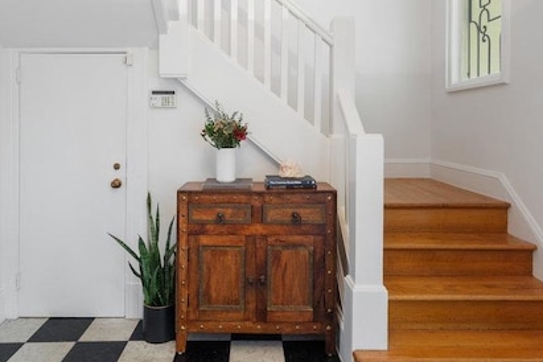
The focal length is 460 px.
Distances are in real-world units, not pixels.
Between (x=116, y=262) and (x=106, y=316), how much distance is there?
0.37 meters

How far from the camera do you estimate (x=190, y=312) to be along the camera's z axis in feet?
8.49

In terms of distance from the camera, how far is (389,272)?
2.68m

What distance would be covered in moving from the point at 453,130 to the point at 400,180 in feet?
2.05

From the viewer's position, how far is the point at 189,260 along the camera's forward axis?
8.43ft

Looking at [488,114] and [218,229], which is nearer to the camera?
[218,229]

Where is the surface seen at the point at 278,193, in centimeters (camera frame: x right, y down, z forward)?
(4, 7, 253)

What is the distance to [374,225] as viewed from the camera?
2.25 m

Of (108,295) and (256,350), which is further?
(108,295)

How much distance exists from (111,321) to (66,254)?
1.76 ft

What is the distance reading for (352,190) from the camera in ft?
7.63

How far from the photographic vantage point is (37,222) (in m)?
3.11

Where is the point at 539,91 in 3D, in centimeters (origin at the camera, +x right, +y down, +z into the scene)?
(155, -51, 257)

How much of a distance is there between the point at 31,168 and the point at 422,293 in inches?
100

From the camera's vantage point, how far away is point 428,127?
4100 millimetres

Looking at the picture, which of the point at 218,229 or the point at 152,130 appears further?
the point at 152,130

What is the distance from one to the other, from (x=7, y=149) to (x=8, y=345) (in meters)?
1.20

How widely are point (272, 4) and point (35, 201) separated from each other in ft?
7.81

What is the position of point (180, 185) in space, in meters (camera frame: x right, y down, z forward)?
(-0.60, 0.03, 3.10)

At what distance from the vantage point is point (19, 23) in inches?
111

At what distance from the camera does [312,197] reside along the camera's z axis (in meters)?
2.52
